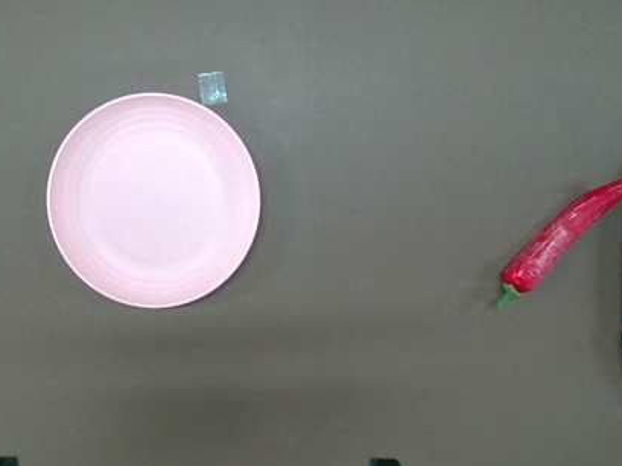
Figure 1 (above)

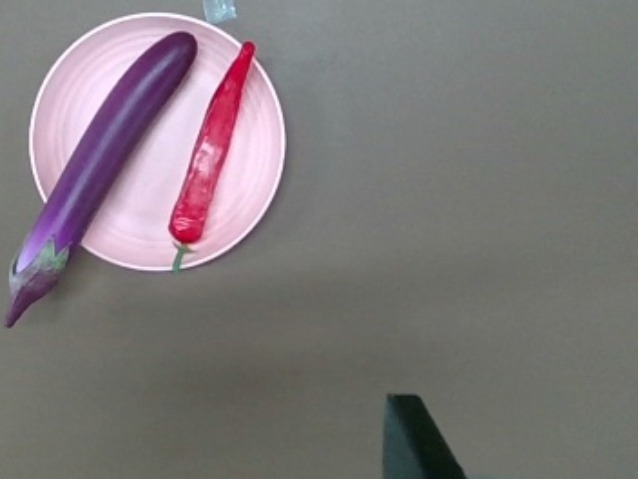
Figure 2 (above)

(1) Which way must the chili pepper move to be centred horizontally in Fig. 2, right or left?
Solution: Right.
